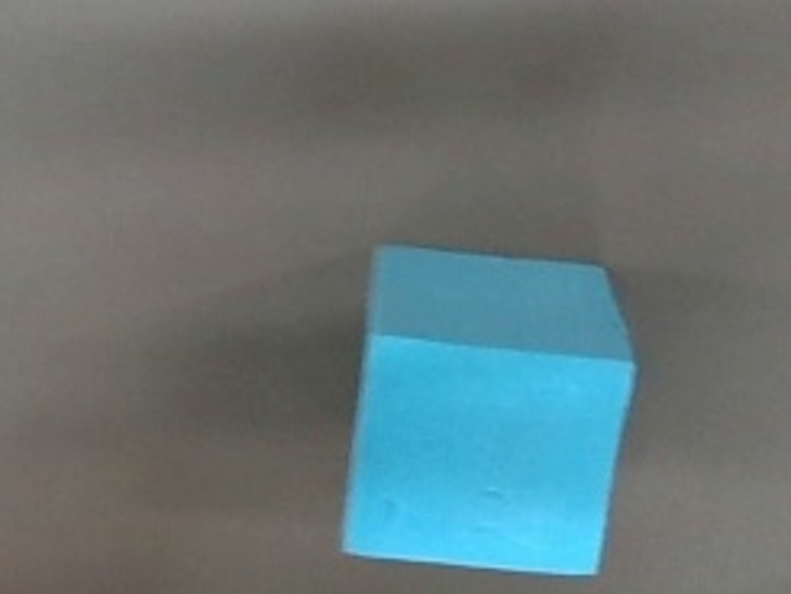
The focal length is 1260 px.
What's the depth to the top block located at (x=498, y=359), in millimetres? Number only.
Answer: 281
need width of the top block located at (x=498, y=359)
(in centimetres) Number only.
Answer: 6.0
